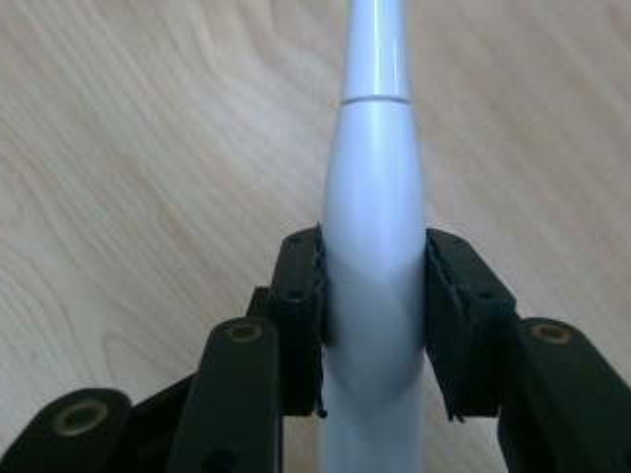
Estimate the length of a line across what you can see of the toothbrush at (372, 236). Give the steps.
Actual size ≈ 2.2 cm
Edges: (324, 236), (424, 237)
Apparent size = √((424 - 324)² + (237 - 236)²) = 100 px
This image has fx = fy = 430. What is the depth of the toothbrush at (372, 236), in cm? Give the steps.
Distance from the camera = focal length × actual size / apparent size = 430 × 2.2 / 100 = 9.5 cm
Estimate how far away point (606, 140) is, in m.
0.159
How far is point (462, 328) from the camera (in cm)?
7.6
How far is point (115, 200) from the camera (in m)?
0.157
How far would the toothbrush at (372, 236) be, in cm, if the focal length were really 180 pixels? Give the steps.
Distance from the camera = focal length × actual size / apparent size = 180 × 2.2 / 100 = 4.0 cm
